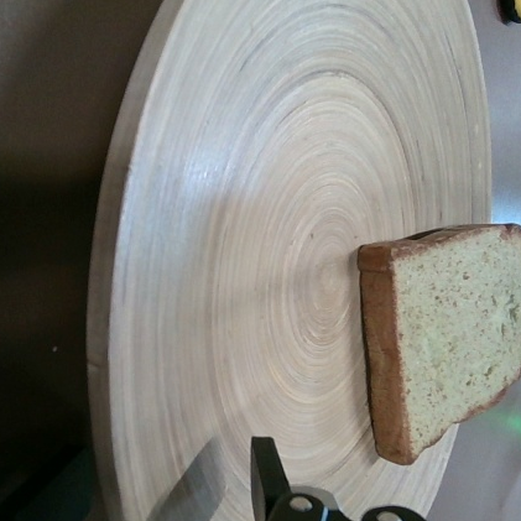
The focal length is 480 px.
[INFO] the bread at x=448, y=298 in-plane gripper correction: 5.7 inches right, 1.7 inches up.
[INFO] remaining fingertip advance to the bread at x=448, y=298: 3.8 inches.
